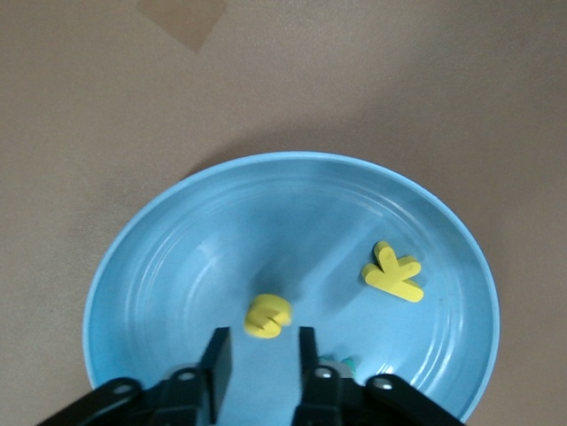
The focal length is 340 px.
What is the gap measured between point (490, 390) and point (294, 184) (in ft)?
0.568

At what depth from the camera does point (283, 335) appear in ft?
0.605

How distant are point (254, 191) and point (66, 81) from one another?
0.094m

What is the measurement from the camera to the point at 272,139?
0.518 feet

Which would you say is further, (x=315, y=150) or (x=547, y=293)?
(x=547, y=293)

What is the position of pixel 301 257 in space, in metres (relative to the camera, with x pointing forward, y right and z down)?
(0.171, 0.008, 0.020)

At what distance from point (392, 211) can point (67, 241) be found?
15.9 cm

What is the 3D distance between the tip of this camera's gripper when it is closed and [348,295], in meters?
0.050

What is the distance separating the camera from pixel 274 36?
0.476 feet

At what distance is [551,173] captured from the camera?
6.53 inches

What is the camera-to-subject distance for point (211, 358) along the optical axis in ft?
0.436

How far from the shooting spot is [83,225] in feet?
0.548

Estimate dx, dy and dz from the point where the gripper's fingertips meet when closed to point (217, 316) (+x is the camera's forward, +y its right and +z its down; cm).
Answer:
(1.5, -2.6, -1.0)

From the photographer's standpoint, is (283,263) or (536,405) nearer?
(283,263)

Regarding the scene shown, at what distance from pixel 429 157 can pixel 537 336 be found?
0.125 metres

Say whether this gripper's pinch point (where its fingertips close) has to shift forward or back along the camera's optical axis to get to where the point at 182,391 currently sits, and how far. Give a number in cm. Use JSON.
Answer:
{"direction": "back", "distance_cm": 5.6}

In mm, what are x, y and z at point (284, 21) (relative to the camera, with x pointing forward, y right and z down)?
(144, -1, -82)

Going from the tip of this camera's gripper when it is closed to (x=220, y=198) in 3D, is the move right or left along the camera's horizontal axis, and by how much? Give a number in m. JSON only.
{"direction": "left", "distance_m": 0.020}

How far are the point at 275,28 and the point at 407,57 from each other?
5.9cm

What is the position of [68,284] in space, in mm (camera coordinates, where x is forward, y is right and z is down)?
(176, -112, 35)

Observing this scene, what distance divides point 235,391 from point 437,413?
12.9cm

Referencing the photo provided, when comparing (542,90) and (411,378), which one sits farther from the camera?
(411,378)

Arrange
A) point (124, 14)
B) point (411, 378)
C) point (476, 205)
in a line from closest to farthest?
point (124, 14)
point (476, 205)
point (411, 378)

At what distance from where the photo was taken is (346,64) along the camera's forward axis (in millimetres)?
149

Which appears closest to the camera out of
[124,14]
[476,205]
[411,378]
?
[124,14]

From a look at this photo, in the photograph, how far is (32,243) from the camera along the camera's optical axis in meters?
0.169

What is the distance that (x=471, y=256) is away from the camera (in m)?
0.155
